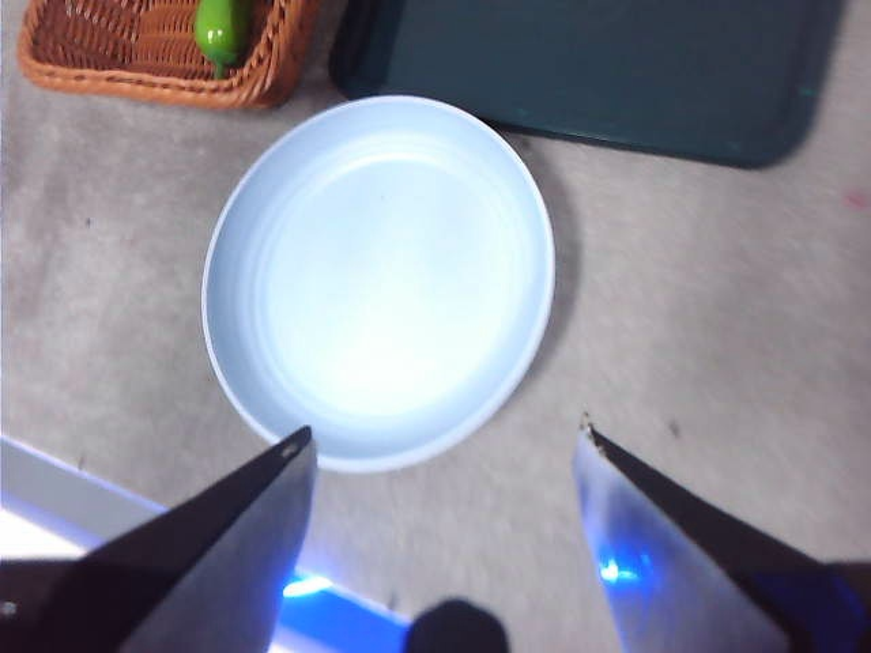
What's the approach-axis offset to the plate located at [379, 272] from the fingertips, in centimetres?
21.9 cm.

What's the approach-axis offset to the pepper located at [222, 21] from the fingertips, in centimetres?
29.0 cm.

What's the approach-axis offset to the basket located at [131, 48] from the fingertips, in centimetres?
35.2 cm.

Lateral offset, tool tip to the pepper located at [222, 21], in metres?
Left by 0.132 m.

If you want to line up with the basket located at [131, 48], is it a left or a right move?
Left.

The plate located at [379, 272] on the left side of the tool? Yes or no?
Yes.

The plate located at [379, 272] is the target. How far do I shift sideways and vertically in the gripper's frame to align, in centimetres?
Left by 3.8 cm / down by 2.6 cm.

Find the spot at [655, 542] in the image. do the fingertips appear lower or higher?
Higher.

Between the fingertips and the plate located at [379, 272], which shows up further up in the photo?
The plate located at [379, 272].

